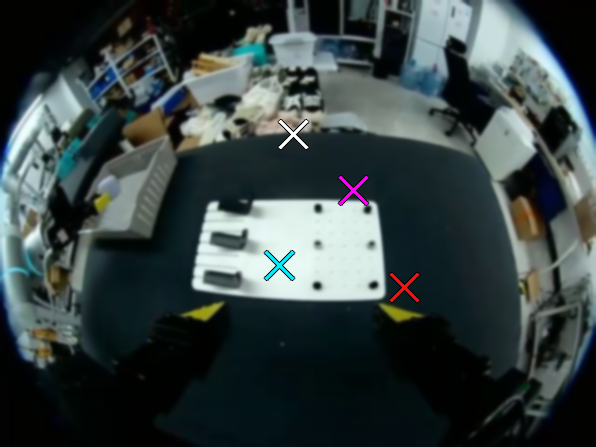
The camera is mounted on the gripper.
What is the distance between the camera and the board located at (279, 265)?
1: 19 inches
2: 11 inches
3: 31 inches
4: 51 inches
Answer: 2
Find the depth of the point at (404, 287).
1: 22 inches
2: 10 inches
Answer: 2
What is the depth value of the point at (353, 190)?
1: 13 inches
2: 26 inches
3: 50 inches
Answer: 1
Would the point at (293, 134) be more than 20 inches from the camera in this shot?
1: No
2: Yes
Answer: 1
